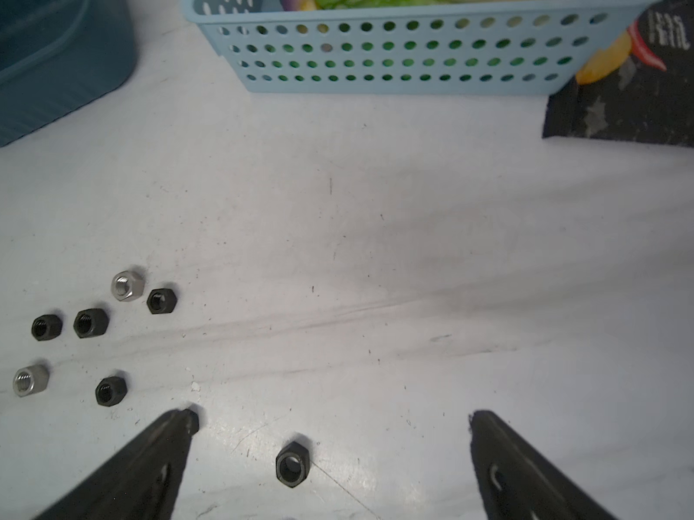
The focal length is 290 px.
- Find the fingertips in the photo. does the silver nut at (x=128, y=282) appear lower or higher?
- higher
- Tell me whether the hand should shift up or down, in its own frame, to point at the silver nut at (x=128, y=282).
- down
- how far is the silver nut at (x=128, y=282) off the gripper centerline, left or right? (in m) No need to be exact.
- 0.19 m to the left
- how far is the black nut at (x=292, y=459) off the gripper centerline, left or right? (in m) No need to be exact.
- 0.03 m to the left
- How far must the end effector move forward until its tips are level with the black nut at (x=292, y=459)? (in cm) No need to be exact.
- roughly 7 cm
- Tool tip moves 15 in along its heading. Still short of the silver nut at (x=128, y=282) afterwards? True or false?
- false
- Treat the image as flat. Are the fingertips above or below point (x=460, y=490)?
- above
